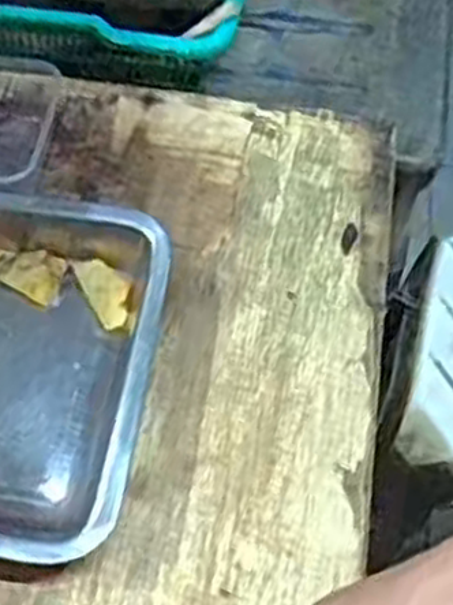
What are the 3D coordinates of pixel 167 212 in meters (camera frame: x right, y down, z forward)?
(-0.044, -0.067, 0.700)

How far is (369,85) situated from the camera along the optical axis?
0.851 meters

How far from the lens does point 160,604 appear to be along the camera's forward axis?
56.9 cm

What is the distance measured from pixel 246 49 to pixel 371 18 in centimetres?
12.2

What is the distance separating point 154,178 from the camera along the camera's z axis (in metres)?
0.717

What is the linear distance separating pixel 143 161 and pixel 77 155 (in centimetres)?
5.2

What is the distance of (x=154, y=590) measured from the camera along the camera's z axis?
573 mm

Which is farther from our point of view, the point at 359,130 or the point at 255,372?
the point at 359,130

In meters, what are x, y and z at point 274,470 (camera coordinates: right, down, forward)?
(0.029, 0.104, 0.612)

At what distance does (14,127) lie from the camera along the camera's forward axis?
73.2 centimetres

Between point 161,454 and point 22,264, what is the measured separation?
6.61 inches

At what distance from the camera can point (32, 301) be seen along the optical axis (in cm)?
65.6

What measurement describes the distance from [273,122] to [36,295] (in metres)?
0.233

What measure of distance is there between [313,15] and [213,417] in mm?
452

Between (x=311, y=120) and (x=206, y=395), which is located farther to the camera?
(x=311, y=120)

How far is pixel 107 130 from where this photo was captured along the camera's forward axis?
73.9cm

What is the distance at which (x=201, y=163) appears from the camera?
0.725 meters

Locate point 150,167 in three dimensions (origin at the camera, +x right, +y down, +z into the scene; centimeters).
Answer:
(-5.8, -10.4, 72.4)

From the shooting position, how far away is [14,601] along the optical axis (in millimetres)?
570

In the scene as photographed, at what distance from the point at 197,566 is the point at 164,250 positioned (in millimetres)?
198
